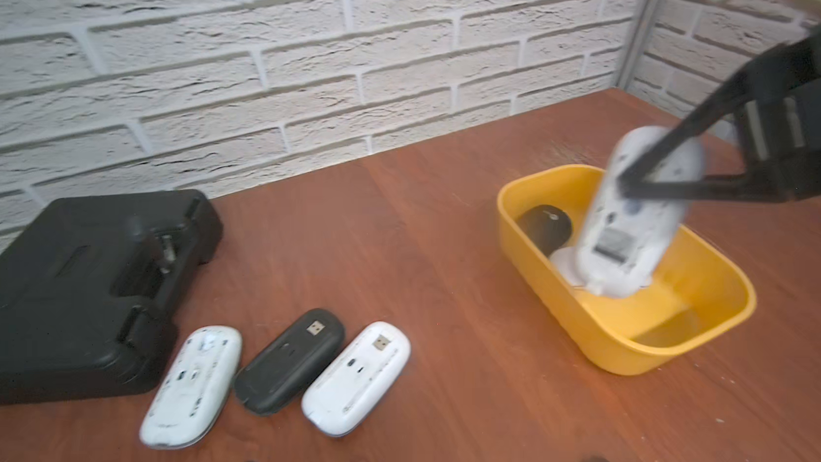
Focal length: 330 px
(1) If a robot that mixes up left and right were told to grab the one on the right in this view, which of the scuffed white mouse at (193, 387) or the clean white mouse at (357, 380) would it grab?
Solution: The scuffed white mouse
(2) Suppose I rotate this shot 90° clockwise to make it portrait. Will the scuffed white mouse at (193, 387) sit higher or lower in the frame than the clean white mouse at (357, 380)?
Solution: Higher
